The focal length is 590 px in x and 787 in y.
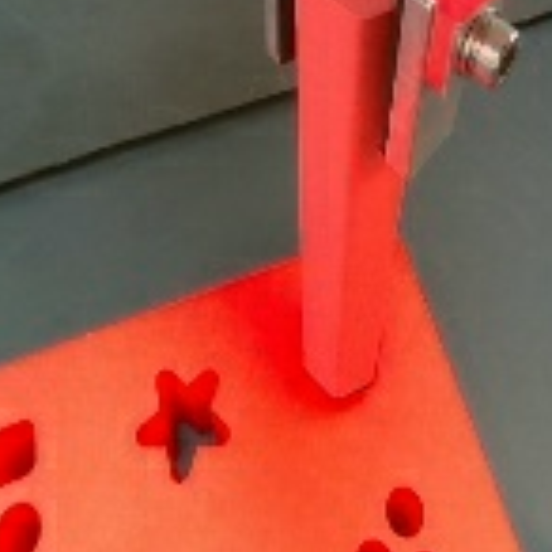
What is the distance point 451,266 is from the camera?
13.16 inches

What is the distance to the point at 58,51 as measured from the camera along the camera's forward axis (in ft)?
1.130

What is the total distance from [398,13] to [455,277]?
0.762 ft

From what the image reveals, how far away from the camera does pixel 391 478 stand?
9.52 inches

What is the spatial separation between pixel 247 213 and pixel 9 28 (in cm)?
15.6

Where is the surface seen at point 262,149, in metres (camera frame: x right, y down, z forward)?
(-0.008, -0.060, 0.369)

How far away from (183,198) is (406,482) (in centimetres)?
18.5

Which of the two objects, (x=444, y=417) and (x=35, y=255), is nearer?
(x=444, y=417)

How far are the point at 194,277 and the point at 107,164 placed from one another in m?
0.084

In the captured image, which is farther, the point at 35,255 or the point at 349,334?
the point at 35,255

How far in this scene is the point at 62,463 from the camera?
0.249 metres

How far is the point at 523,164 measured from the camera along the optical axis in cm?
36.0

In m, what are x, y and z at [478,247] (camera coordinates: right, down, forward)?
(0.118, -0.012, 0.338)

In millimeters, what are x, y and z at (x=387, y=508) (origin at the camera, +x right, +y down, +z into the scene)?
(46, 71, 247)

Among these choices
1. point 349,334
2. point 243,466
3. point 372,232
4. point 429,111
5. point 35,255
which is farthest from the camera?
point 35,255

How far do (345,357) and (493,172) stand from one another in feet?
0.618

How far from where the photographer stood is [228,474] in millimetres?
245

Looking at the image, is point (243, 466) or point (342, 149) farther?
point (243, 466)

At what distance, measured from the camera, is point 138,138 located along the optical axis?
0.373 m

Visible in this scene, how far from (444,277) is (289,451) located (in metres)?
0.133

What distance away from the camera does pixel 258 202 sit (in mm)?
354

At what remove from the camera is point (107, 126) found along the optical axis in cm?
36.0

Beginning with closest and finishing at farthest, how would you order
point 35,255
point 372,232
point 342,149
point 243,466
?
point 342,149 → point 372,232 → point 243,466 → point 35,255
